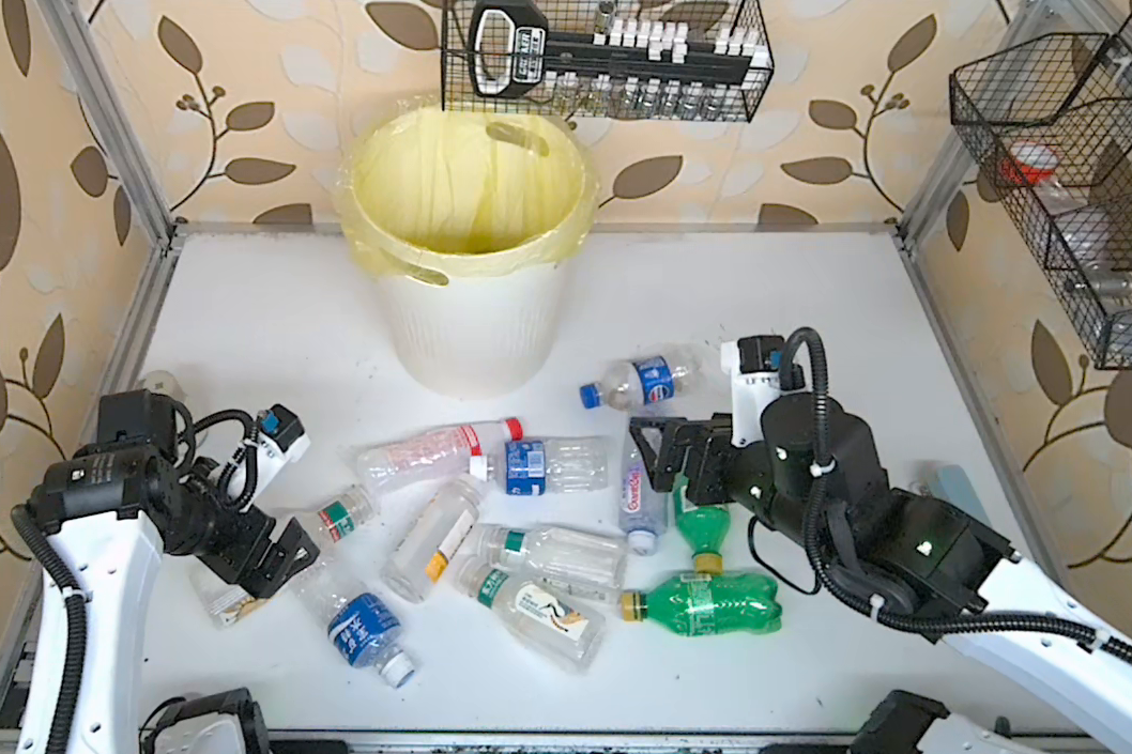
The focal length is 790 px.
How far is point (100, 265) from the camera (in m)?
1.072
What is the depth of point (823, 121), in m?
1.105
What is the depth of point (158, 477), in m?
0.551
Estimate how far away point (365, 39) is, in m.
1.011
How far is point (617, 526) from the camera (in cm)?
90.6
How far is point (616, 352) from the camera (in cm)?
107.1
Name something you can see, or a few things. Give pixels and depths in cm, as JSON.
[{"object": "red cap item in basket", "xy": [1031, 162], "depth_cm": 81.7}, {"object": "clear bottle blue cap", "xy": [660, 378], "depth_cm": 99.2}, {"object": "clear bottle green neck band", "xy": [581, 565], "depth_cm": 87.7}, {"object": "white ribbed trash bin", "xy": [491, 333], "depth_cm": 92.4}, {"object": "black white tool in basket", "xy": [516, 52], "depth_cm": 85.4}]
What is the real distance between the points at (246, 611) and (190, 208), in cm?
66.2
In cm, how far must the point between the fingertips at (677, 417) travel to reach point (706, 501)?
11.0
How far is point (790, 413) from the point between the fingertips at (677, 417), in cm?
19.2
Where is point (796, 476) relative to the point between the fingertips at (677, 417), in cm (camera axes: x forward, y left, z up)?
-21.0, -3.1, -1.1
